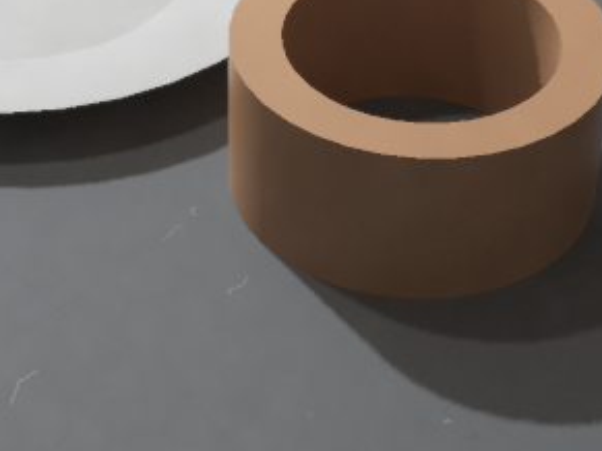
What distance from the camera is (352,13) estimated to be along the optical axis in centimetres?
59.5

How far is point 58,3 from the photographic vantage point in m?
0.645

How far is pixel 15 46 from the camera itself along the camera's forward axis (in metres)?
0.627

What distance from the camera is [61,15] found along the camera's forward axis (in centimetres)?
64.0
